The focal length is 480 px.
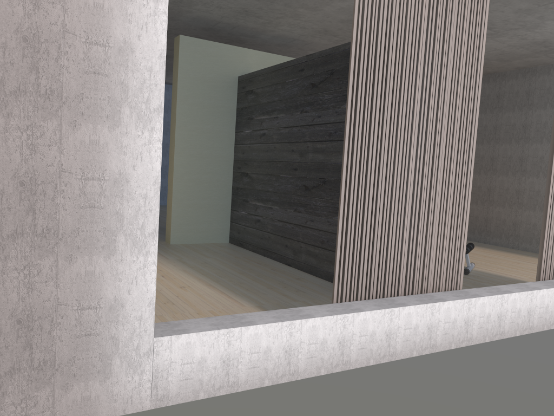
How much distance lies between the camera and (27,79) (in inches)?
66.0

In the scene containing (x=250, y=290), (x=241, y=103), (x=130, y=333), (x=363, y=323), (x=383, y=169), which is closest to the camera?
(x=130, y=333)

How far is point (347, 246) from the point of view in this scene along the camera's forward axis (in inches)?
109

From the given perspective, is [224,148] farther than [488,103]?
No

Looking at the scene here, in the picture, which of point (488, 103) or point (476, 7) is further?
point (488, 103)

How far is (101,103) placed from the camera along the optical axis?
1807mm

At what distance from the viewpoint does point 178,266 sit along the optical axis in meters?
4.64

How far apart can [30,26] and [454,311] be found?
2673 mm

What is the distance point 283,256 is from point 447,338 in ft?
7.83

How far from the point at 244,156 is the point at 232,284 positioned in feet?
7.36

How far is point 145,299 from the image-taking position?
1.97 m

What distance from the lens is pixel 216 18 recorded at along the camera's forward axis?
5811 mm

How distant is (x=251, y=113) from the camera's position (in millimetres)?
5787

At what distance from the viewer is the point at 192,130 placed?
589 centimetres

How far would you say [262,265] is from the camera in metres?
4.98

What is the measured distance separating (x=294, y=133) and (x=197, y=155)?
1535 mm

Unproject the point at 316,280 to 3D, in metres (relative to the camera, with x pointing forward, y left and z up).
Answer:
(4.41, -0.36, -0.67)

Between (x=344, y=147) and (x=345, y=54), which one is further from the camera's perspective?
(x=345, y=54)

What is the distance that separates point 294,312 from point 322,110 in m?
2.53

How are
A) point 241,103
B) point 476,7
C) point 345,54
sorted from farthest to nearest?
point 241,103
point 345,54
point 476,7

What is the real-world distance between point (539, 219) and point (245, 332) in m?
6.33

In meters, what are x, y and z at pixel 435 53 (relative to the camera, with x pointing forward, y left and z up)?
(2.95, -0.98, 0.95)

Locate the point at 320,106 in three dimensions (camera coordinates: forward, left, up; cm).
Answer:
(456, -41, 97)
